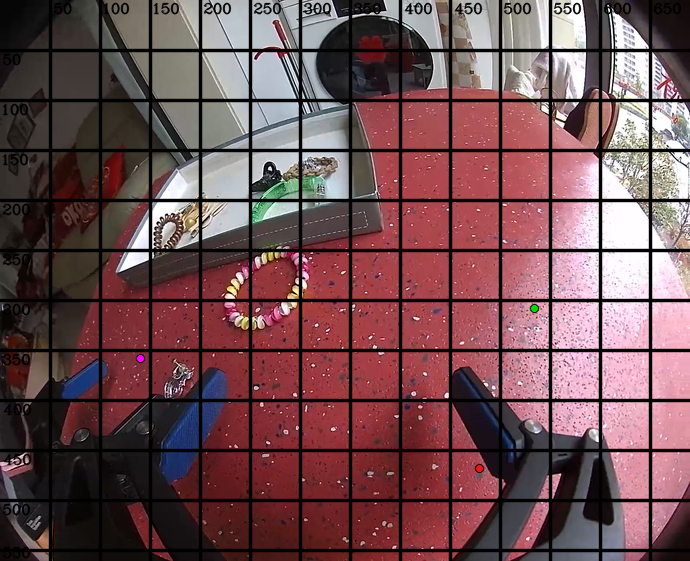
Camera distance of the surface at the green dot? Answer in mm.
about 134 mm
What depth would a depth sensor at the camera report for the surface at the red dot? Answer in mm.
about 101 mm
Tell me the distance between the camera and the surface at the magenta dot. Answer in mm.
about 197 mm
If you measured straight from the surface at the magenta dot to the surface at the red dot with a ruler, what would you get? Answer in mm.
about 281 mm
